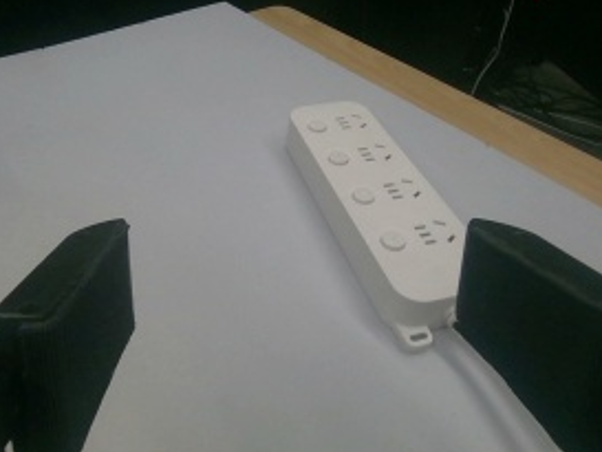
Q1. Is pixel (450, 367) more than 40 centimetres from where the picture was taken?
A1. no

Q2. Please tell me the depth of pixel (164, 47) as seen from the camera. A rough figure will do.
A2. 52 centimetres

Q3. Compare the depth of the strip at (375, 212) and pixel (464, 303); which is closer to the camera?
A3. pixel (464, 303)

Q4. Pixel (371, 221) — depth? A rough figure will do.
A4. 31 centimetres

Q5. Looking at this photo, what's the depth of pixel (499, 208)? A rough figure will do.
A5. 38 centimetres

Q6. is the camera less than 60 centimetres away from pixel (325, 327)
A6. yes

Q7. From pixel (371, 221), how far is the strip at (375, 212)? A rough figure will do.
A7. 1 centimetre

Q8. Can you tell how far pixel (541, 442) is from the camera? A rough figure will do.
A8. 25 centimetres

